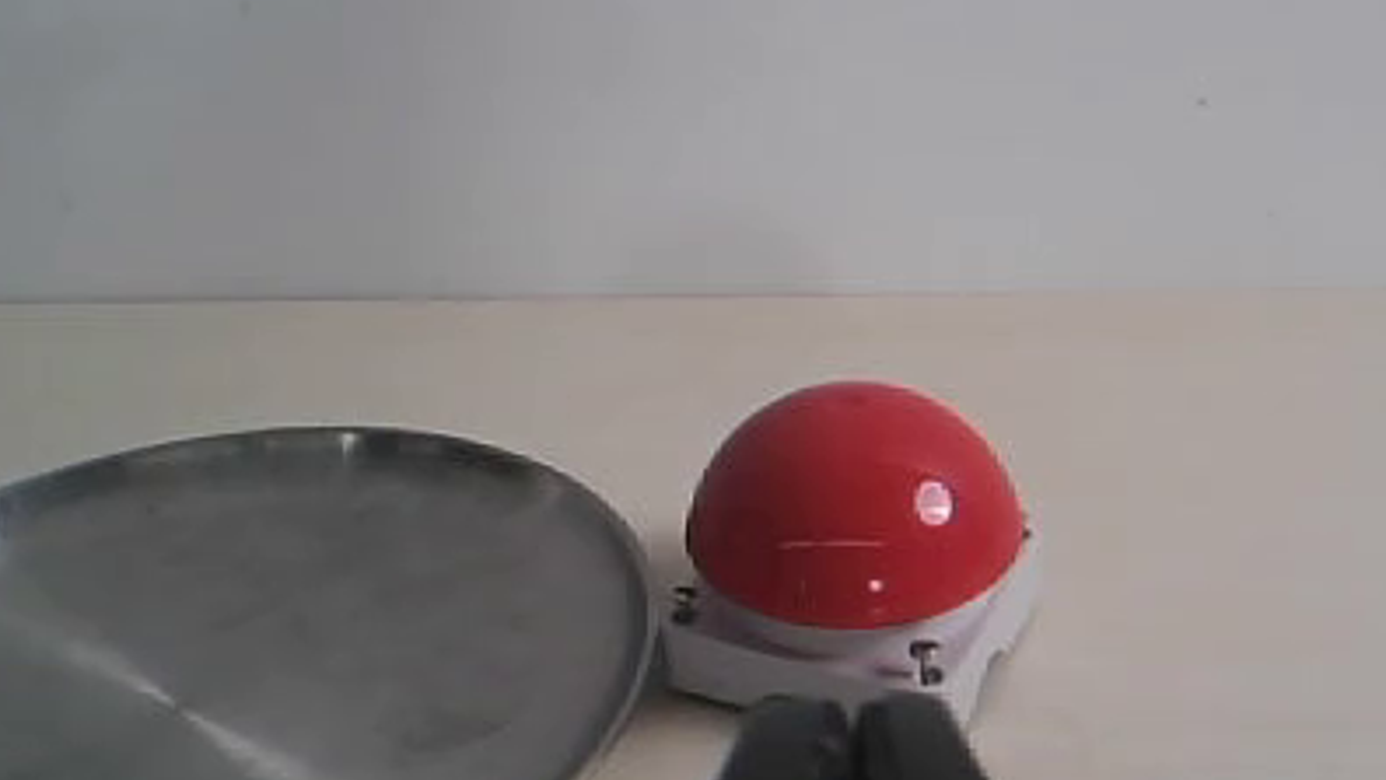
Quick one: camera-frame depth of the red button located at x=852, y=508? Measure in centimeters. 45.0
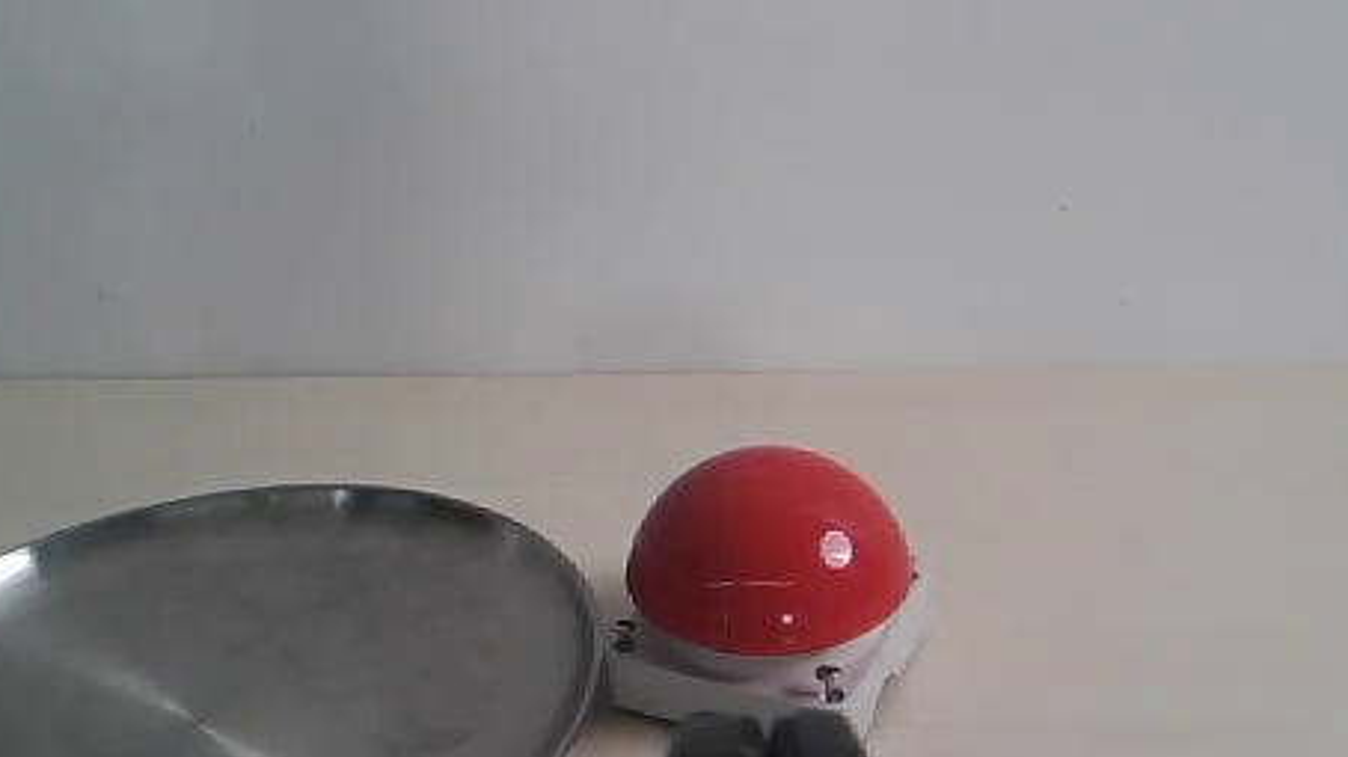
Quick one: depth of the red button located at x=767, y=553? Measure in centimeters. 45.0
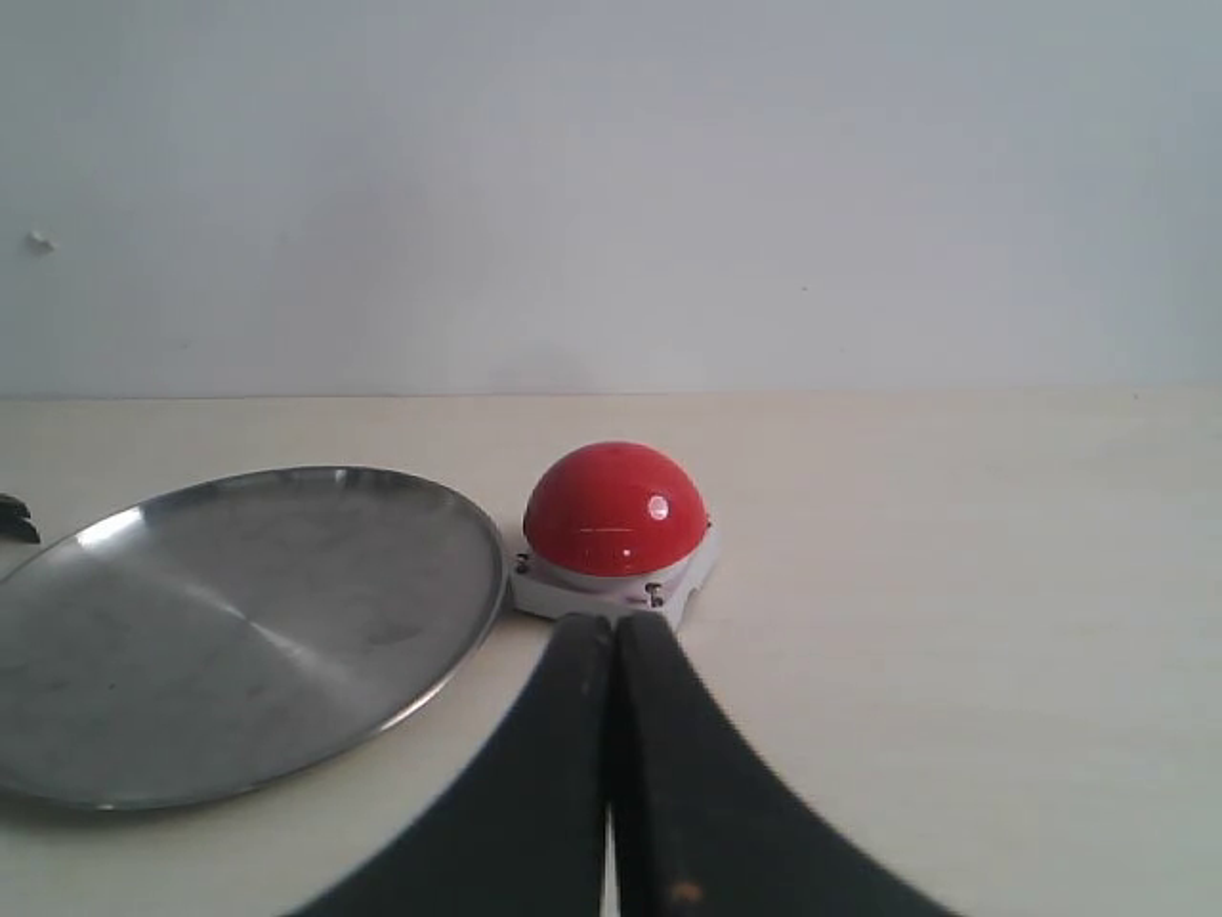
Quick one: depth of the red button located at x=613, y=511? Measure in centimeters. 45.0
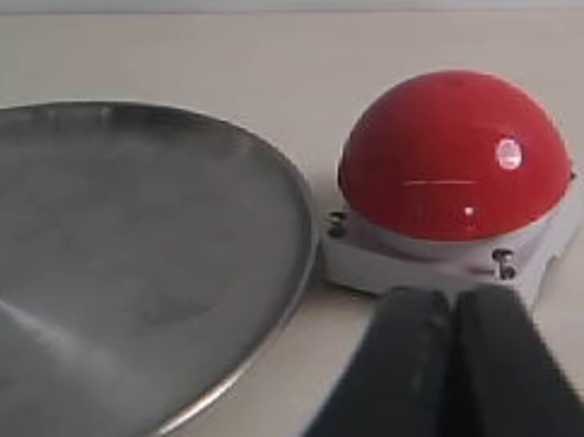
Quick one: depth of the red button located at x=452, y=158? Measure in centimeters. 45.0
